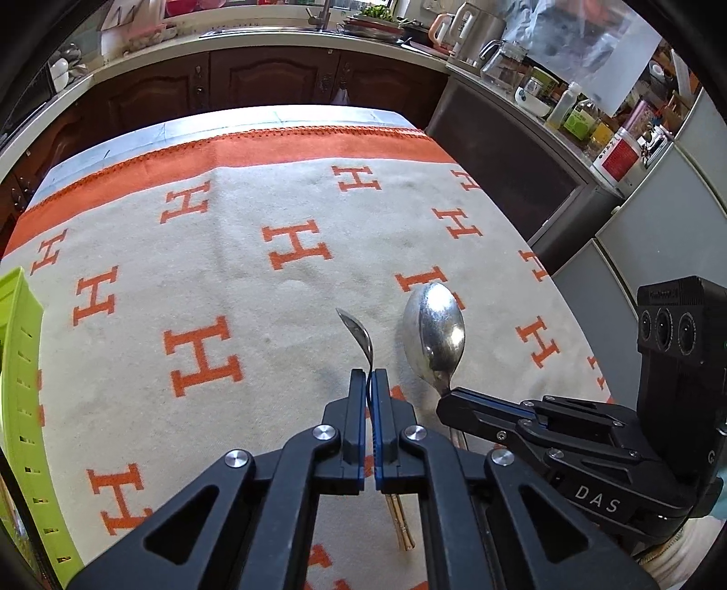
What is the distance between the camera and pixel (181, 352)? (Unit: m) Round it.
approx. 0.15 meters
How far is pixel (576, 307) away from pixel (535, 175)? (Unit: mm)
approx. 339 millimeters
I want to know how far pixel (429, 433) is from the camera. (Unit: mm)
approx. 80 millimeters
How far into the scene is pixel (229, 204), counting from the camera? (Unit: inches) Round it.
approx. 8 inches
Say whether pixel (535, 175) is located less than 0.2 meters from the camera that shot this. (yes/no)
no
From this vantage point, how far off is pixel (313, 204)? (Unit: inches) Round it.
approx. 9 inches
